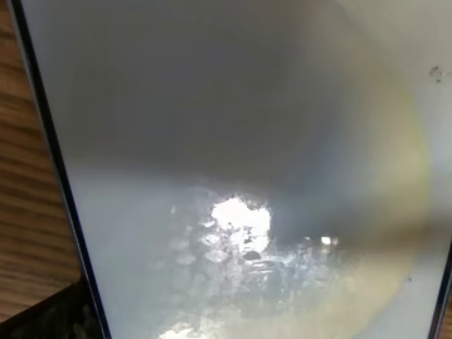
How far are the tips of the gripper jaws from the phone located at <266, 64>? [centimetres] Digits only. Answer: 6
